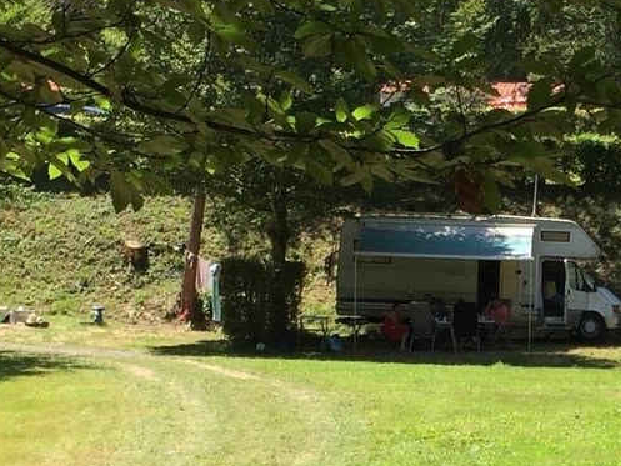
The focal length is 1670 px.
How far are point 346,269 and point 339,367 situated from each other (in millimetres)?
5475

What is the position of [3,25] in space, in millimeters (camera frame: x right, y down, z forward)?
(-755, -523, 4456)

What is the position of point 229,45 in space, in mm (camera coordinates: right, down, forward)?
(-193, -463, 4256)

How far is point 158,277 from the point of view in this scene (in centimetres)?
2743

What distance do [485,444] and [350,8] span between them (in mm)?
6728

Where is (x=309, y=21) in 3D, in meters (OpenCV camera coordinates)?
(0.00, -0.47, 3.82)

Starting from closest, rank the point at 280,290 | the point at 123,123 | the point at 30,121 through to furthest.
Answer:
1. the point at 30,121
2. the point at 123,123
3. the point at 280,290

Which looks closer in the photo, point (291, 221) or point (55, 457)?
point (55, 457)

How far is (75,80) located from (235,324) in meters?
17.7

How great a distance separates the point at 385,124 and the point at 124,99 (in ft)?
2.24

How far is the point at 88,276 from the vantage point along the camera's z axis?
27675 millimetres

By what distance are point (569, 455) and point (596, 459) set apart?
234mm

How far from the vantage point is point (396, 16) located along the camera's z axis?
20.2 metres

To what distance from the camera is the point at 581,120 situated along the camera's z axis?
392cm

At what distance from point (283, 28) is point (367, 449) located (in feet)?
30.6

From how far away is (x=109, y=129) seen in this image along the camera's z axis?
468cm

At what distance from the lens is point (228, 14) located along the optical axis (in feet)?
13.7

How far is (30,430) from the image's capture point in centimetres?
1184

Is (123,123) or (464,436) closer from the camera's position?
(123,123)

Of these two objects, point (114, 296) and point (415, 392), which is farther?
point (114, 296)

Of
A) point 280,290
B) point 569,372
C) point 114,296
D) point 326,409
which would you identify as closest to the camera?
point 326,409

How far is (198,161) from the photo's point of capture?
481 centimetres

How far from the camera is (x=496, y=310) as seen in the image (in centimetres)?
2142
